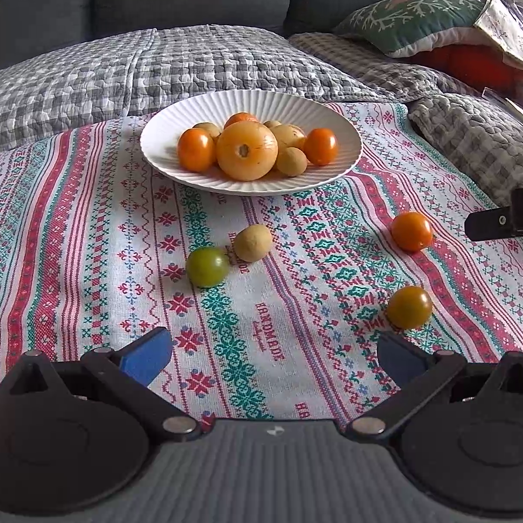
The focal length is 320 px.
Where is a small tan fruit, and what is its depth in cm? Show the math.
Pixel: (254, 241)
Edge pixels: (236, 254), (270, 233)
Apparent size = sqrt((270 - 236)^2 + (254 - 233)^2) = 40 px
Physical size ≈ 2.8 cm
Depth = focal length * physical size / apparent size = 320 * 2.8 / 40 = 22.4 cm
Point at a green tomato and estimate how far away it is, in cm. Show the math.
Pixel: (206, 265)
Edge pixels: (185, 267), (228, 267)
Apparent size = 228 - 185 = 43 px
Physical size ≈ 2.8 cm
Depth = focal length * physical size / apparent size = 320 * 2.8 / 43 = 20.8 cm
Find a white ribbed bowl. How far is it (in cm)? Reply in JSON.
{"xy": [160, 135], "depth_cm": 28.2}
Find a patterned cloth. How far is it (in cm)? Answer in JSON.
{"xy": [65, 241], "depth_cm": 21.3}
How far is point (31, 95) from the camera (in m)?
0.313
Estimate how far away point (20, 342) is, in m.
0.158
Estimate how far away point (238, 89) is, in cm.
39.0
